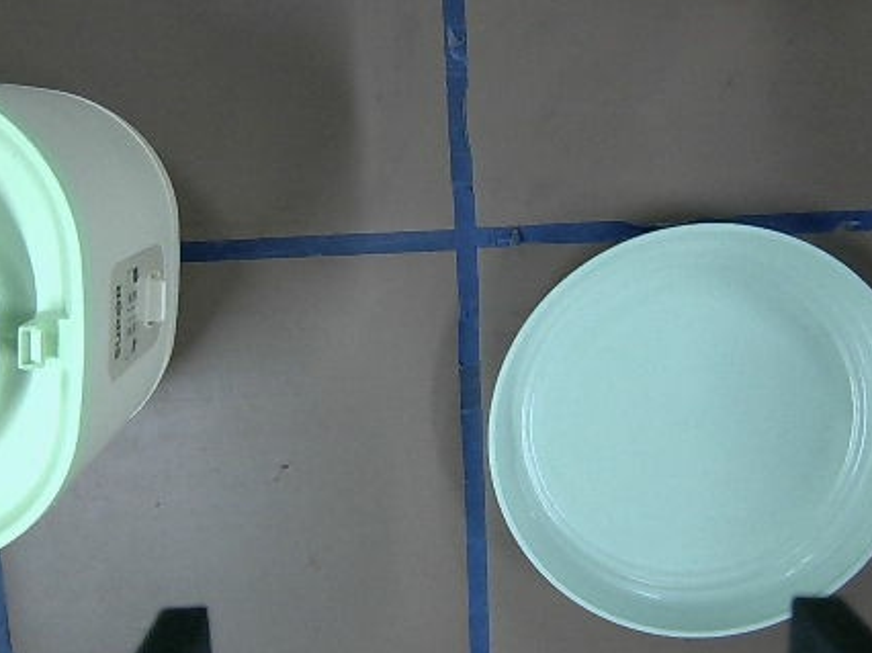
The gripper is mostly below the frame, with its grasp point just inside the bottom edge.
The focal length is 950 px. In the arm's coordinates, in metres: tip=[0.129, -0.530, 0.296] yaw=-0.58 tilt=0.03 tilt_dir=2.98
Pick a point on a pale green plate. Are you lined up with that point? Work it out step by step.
Pale green plate: at (703, 432)
Where the gripper would land: (470, 332)
Error right in the image ≈ 0.112 m
Error up in the image ≈ -0.050 m
Image right, in the arm's axes = (cos(yaw), sin(yaw)) = (cos(-0.58), sin(-0.58)) = (0.836, -0.548)
Image up, in the arm's axes = (-sin(yaw), cos(yaw)) = (0.548, 0.836)
Move = error right × image right + error up × image up = 0.112 × (0.836, -0.548) + (-0.050) × (0.548, 0.836) = (0.066, -0.103) m
Goal = tip + move = (0.129, -0.530) + (0.066, -0.103) = (0.195, -0.633) m
Length of the move = √(0.066² + (-0.103)²) = 0.122 m
Lined up (within 0.02 m)? 0.122 ≥ 0.02, so no
